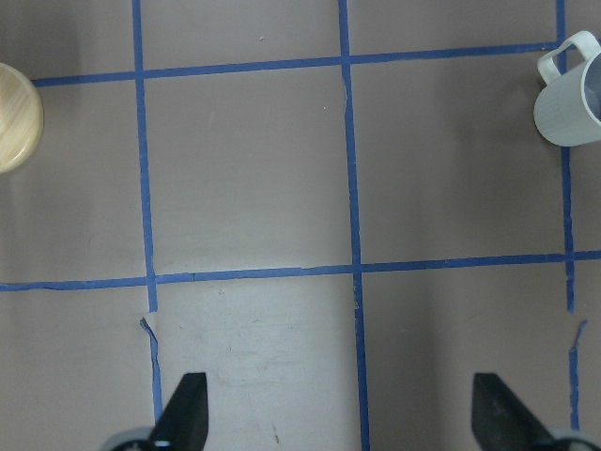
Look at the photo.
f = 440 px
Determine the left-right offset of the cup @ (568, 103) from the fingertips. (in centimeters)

Right 24.1 cm.

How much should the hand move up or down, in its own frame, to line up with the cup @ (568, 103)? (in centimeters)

Up 14.6 cm.

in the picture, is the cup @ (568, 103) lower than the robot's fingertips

No.

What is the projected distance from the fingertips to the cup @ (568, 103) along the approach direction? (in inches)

About 10.9 in.

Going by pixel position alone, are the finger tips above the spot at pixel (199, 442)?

Yes.

